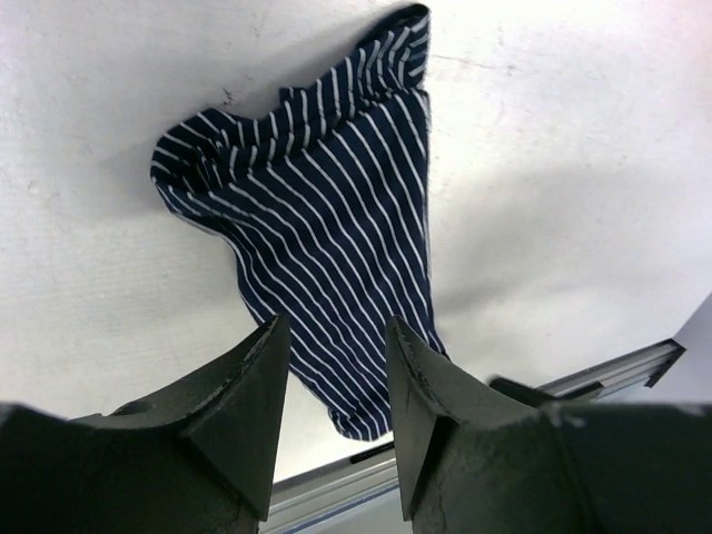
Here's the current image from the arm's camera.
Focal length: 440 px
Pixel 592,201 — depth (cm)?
32.1 cm
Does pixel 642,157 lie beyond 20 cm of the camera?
Yes
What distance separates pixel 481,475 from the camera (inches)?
2.0 in
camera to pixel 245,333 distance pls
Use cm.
23.3 cm
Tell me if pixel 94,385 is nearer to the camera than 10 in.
Yes
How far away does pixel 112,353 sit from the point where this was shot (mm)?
200 mm
